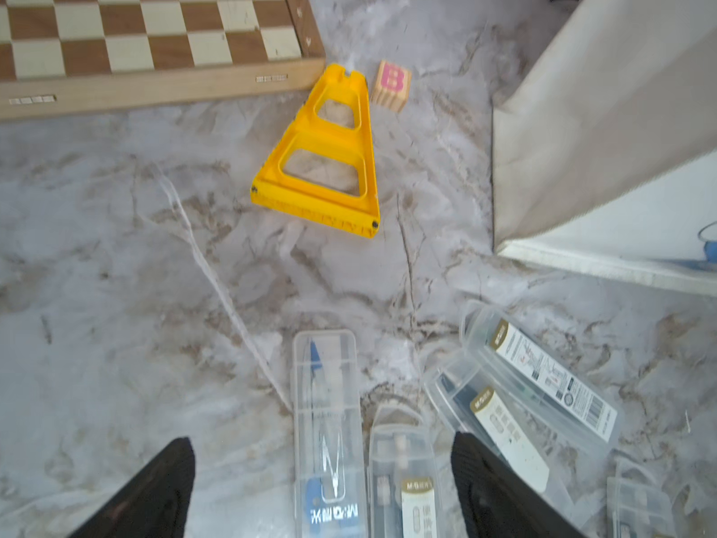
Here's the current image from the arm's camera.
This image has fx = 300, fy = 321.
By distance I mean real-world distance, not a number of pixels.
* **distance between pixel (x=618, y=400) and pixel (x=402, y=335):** 197 mm
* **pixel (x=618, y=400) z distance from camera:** 275 mm
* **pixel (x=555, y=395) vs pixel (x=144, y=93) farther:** Pixel (x=555, y=395)
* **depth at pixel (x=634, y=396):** 280 mm
